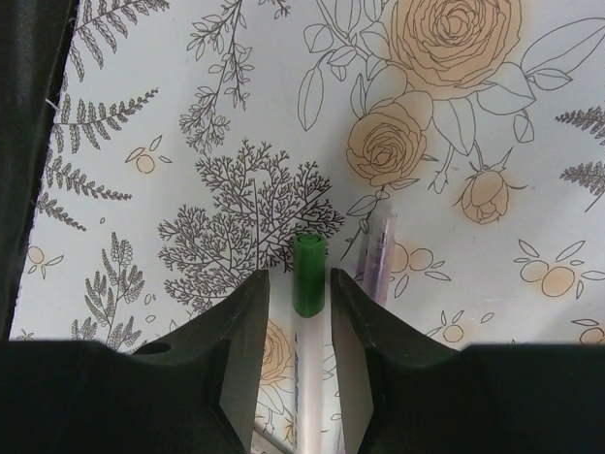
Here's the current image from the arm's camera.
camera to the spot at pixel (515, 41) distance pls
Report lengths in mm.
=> approx. 116 millimeters
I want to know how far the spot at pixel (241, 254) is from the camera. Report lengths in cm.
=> approx. 15.5 centimeters
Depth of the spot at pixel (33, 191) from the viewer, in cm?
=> approx. 15.9 centimeters
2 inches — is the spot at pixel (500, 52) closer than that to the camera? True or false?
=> false
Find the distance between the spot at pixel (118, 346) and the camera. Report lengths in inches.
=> approx. 7.2 inches
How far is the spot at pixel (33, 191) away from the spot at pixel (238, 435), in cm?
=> approx. 13.9 centimeters
